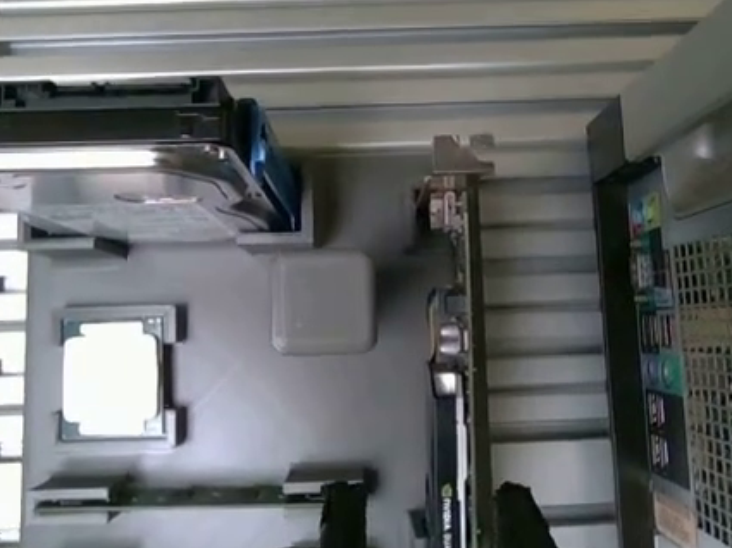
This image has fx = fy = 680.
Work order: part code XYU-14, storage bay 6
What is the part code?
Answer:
XYU-14
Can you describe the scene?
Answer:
Several computer parts sit in grey holders on a grey surface, seen from above. There is a square processor chip, a hard drive, a thin green circuit board and an Nvidia graphics card. Ridged pale panels run along the top and the right, and two dark gripper fingers show at the bottom edge.
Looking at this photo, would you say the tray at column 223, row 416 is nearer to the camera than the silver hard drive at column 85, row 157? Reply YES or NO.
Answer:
NO
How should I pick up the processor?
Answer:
Hold it by its edges and avoid touching the contacts underneath.
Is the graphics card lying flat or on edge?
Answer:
It is standing on its edge.
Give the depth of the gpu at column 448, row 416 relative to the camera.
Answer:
roughly 247 mm
